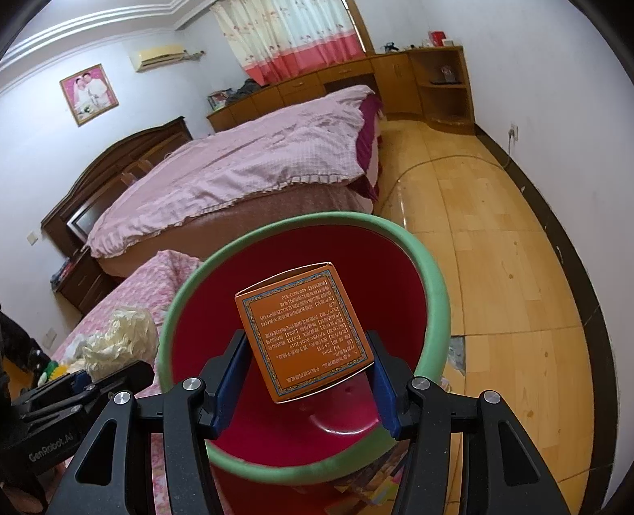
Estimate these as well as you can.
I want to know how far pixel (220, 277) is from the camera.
about 0.257 meters
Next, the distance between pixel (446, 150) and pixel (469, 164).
about 0.276 meters
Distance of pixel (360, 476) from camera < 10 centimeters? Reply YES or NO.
NO
